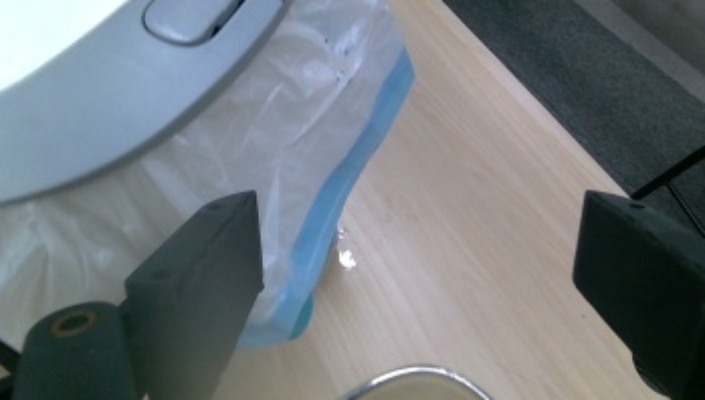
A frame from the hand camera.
**Question:** what is distance of the surface at 540,320 to the camera
**Answer:** 0.340m

**Question:** Range to the surface at 63,148?
**Answer:** 0.116m

**Question:** How far is the surface at 651,342 from me, looking through this camera?
**Answer:** 0.075m

**Question:** Distance from the surface at 166,132 to the surface at 63,148?
**Answer:** 0.025m

**Question:** I'm trying to figure out if the surface at 114,172 or the surface at 534,372 is closer to the camera. Which?
**Answer:** The surface at 114,172

**Question:** Give me the direct distance from the surface at 114,172 to the surface at 653,9.
**Answer:** 1.940m

